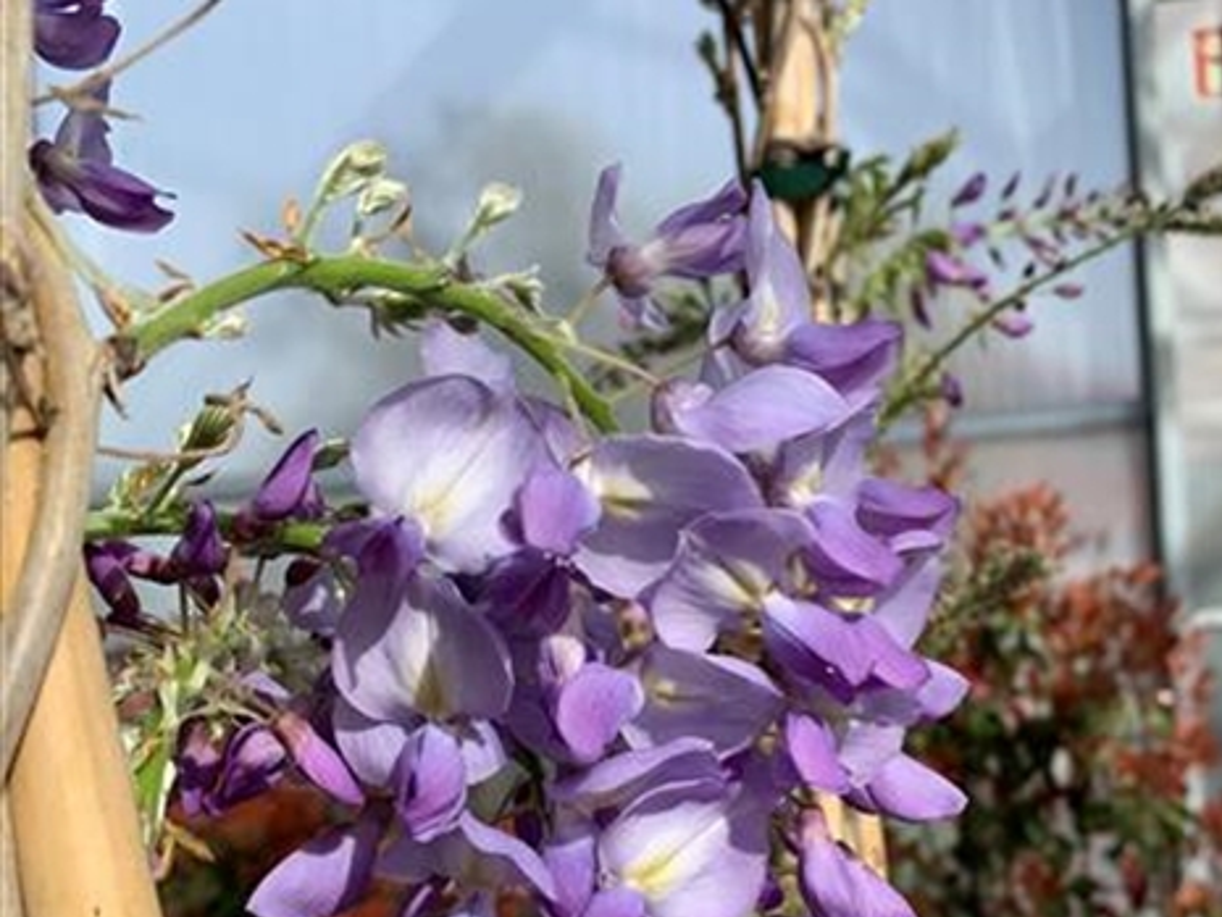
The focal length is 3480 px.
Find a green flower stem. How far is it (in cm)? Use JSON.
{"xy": [356, 287], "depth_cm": 42.7}
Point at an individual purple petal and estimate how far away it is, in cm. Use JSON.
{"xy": [448, 466], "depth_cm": 40.4}
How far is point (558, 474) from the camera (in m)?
0.403
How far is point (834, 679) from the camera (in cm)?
40.4
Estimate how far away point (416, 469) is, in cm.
40.3
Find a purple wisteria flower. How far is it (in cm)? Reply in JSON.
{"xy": [668, 245], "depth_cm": 45.7}
